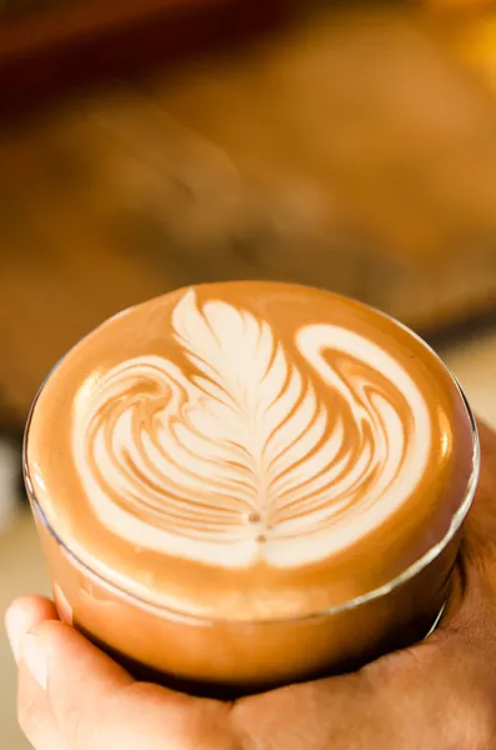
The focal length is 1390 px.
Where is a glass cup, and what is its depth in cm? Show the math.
Position in the image: (249, 643)
Opposite edges: (65, 620), (440, 613)
Apparent size = sqrt((440 - 65)**2 + (620 - 613)**2) = 375 px
True size ~ 7.3 cm
Depth = focal length * true size / apparent size = 1390 * 7.3 / 375 = 27.1 cm
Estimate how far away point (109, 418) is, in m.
0.28
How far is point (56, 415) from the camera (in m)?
0.28
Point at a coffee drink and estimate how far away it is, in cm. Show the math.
Position in the image: (250, 485)
Opposite edges: (29, 489), (475, 478)
Apparent size = sqrt((475 - 29)**2 + (489 - 478)**2) = 446 px
True size ~ 8.9 cm
Depth = focal length * true size / apparent size = 1390 * 8.9 / 446 = 27.7 cm
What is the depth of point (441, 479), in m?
0.28
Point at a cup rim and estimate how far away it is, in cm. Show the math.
Position in the image: (296, 618)
Opposite edges: (56, 543), (472, 494)
Apparent size = sqrt((472 - 56)**2 + (543 - 494)**2) = 419 px
True size ~ 8.0 cm
Depth = focal length * true size / apparent size = 1390 * 8.0 / 419 = 26.5 cm
